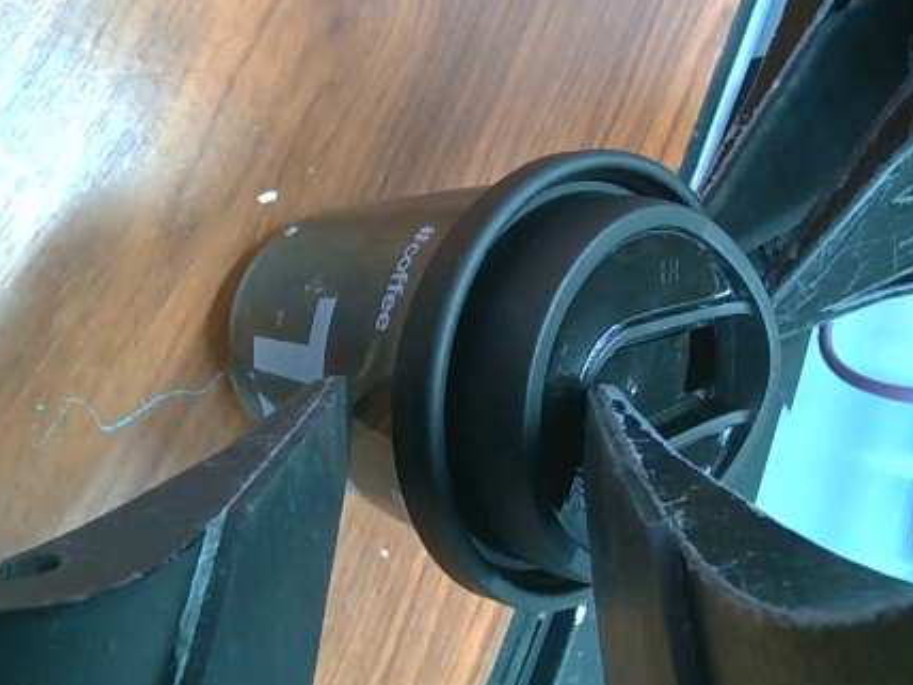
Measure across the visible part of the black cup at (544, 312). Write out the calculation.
Real size ≈ 8.8 cm
Edge pixels: (354, 486), (684, 185)
Size in pixels = √((684 - 354)² + (486 - 185)²) = 447 px
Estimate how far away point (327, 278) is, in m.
0.170
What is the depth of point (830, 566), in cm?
7.2
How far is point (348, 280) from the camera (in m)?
0.164
